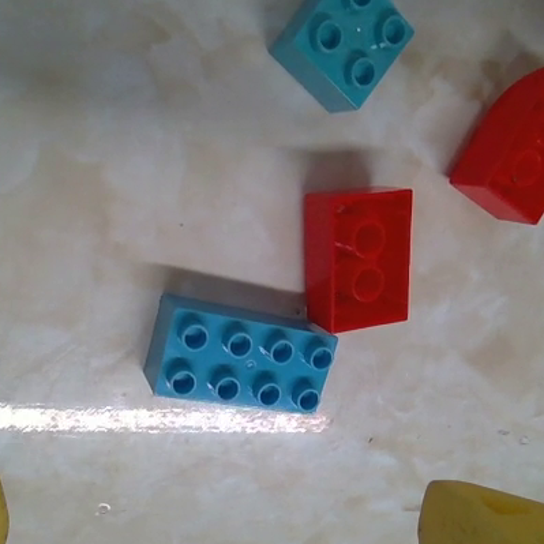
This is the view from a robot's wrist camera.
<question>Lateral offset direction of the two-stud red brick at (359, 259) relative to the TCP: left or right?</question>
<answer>right</answer>
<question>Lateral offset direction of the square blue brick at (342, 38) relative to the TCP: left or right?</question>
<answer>right</answer>
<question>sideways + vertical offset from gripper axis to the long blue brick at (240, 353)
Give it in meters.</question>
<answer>right 0.009; down 0.022</answer>
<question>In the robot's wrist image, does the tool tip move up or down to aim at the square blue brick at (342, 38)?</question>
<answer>up</answer>
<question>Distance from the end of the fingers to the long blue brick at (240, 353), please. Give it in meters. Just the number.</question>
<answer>0.091</answer>
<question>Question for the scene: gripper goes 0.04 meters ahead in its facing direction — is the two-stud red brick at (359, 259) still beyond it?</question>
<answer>yep</answer>
